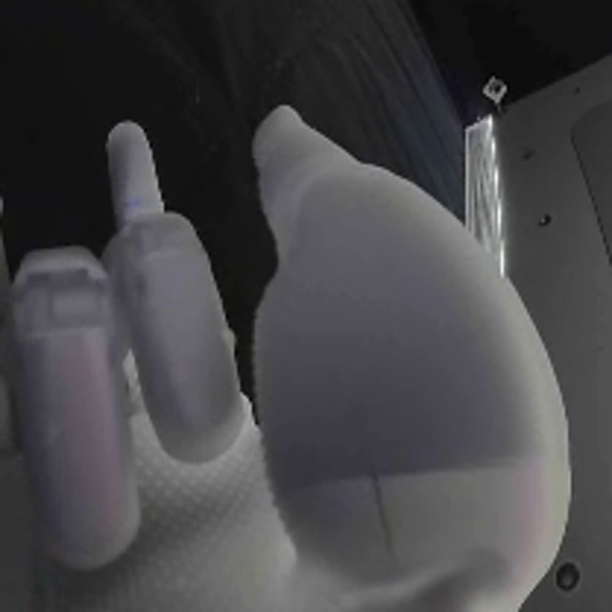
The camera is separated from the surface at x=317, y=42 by 1.15 m.
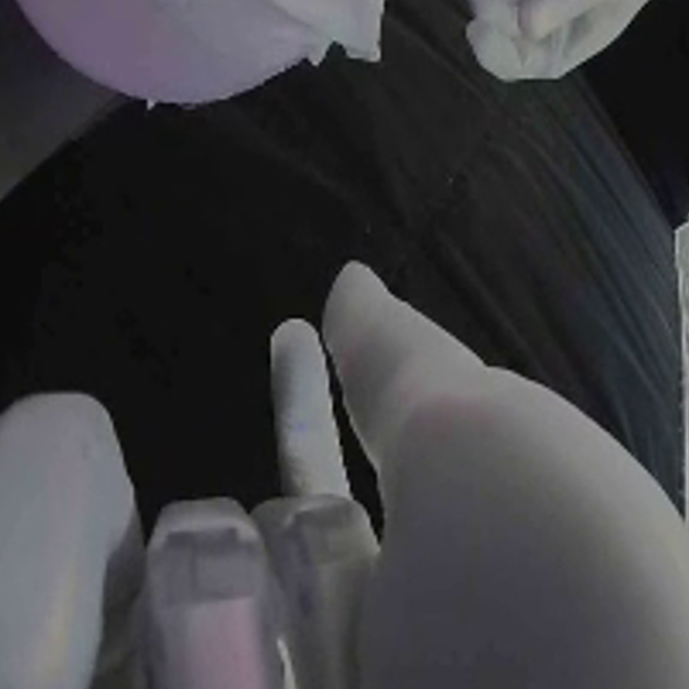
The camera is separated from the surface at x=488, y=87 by 1.44 m.
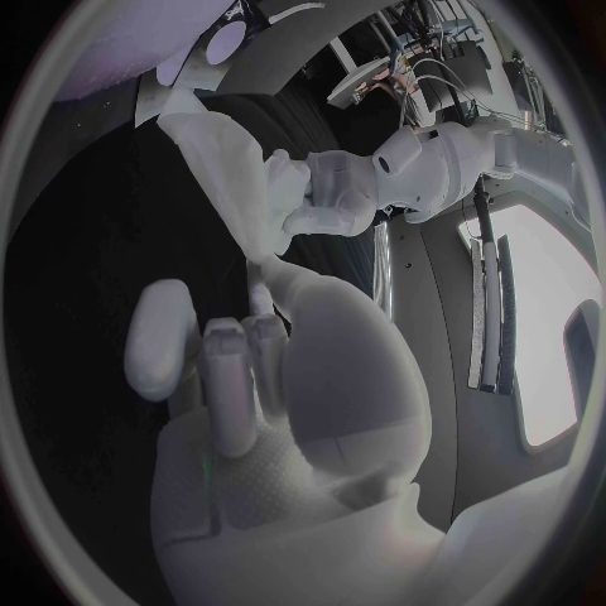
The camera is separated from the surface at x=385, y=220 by 2.69 m.
